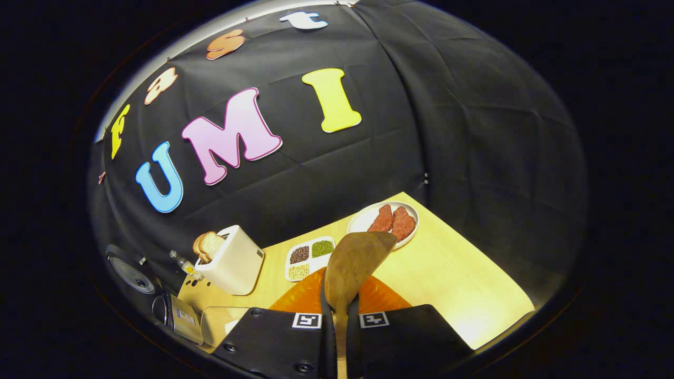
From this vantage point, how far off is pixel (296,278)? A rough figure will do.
The range from the camera to pixel (296,278) is 38 cm.
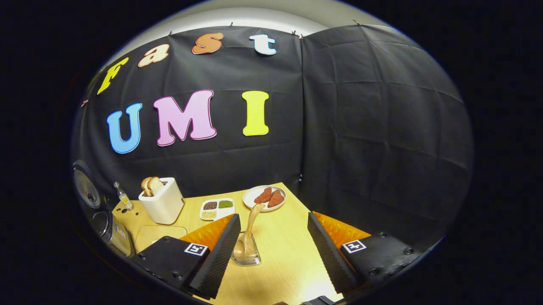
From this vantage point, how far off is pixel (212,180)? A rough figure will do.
The range from the camera to pixel (212,180) is 75 cm.
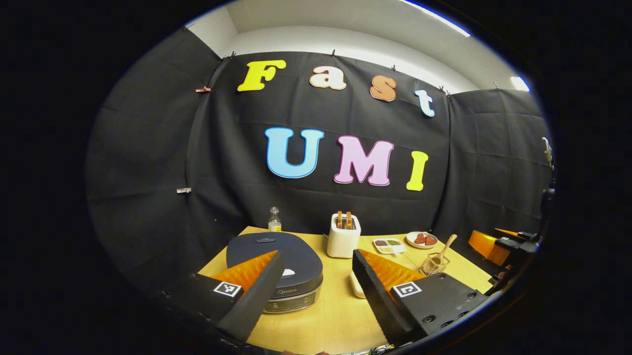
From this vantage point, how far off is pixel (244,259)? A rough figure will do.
The range from the camera to pixel (244,259) is 29 cm.
